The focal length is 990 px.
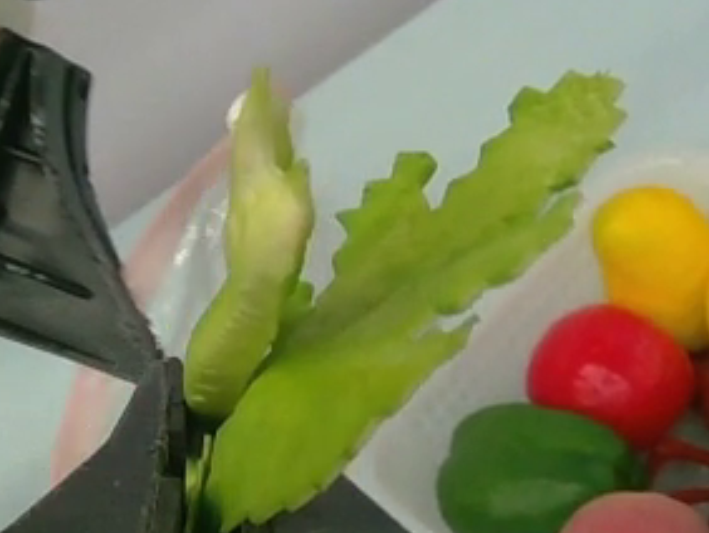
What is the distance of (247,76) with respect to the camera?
34.97 inches

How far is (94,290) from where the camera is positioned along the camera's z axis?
333 mm

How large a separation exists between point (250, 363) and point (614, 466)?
0.390m

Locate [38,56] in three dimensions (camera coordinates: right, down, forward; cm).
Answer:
(-11.0, -7.3, 32.3)

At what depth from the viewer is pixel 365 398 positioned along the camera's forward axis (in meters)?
0.094

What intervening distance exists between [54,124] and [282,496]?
0.894 feet

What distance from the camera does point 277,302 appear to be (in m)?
0.101

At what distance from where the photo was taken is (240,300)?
0.332 ft

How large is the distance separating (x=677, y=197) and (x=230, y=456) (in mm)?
463

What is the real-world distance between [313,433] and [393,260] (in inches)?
0.80

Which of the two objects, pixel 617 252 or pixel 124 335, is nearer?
pixel 124 335

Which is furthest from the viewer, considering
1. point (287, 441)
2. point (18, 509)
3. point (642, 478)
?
point (18, 509)

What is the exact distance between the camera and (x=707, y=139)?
2.273 ft

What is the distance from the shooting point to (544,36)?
2.686 feet

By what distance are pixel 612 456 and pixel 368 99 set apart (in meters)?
0.452

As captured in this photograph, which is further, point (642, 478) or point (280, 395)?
point (642, 478)

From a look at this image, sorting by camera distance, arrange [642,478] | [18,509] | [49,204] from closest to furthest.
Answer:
[49,204] < [642,478] < [18,509]

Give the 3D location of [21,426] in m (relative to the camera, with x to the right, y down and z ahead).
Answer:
(-0.260, 0.122, 0.721)

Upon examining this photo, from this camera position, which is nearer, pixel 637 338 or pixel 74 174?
pixel 74 174

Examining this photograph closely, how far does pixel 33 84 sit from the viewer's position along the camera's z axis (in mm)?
325

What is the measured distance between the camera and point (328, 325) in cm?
10.2

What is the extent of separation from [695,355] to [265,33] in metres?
0.499

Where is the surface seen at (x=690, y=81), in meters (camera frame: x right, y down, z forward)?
(0.232, -0.132, 0.734)
